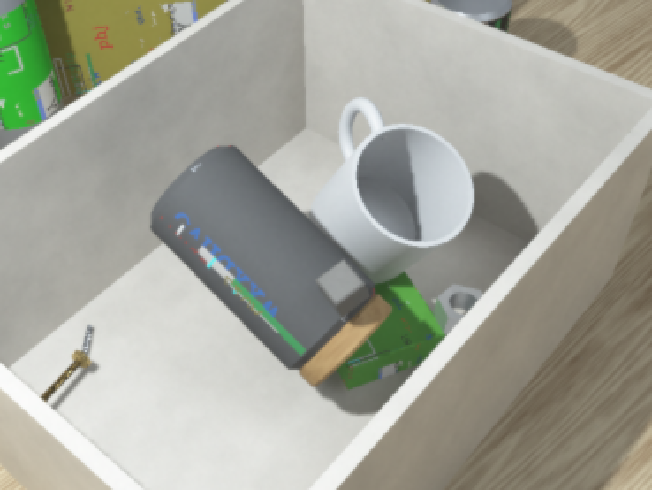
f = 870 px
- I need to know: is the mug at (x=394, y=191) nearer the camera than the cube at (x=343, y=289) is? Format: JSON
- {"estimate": false}
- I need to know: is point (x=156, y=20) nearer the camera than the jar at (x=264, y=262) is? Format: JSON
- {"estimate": false}
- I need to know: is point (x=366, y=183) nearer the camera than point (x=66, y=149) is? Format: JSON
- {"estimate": false}
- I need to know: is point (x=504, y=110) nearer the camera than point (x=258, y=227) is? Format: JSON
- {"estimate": false}
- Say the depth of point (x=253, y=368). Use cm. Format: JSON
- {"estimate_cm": 62.1}
